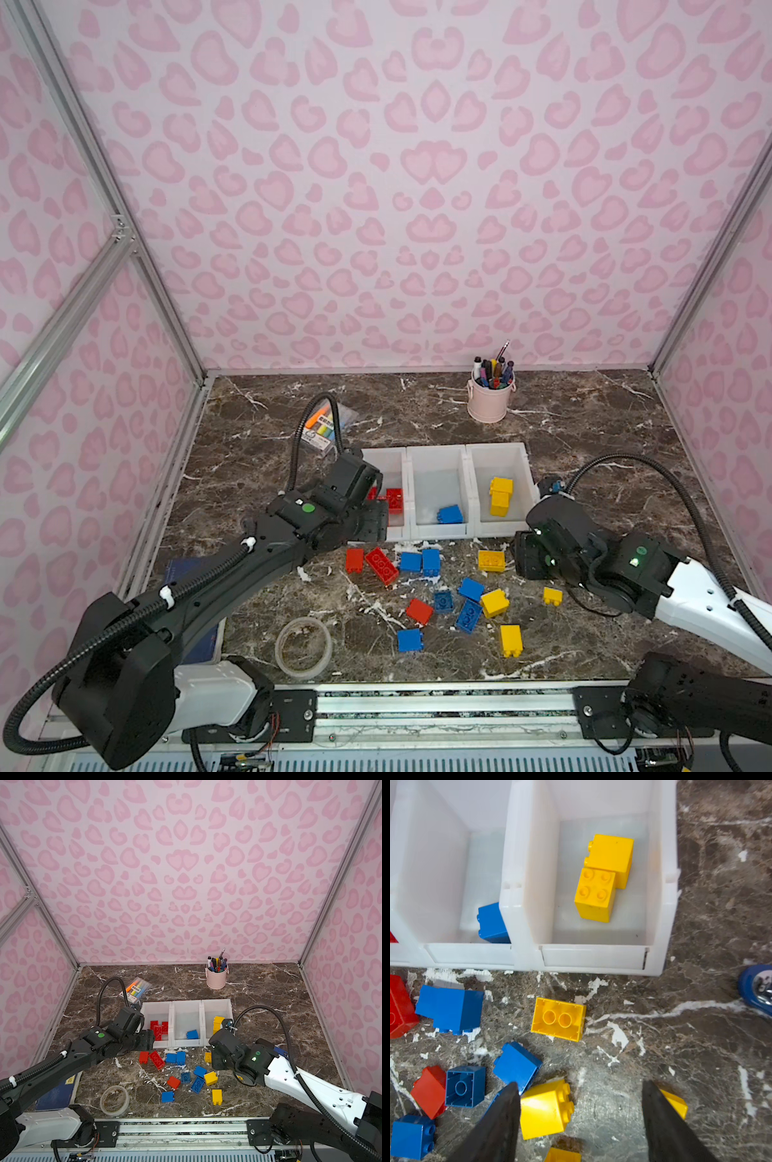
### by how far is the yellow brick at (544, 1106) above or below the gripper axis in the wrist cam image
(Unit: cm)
It's 10 cm down.

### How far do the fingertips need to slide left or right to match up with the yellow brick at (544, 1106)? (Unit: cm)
3 cm to the left, more or less.

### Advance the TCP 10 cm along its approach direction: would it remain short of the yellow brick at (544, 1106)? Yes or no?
No.

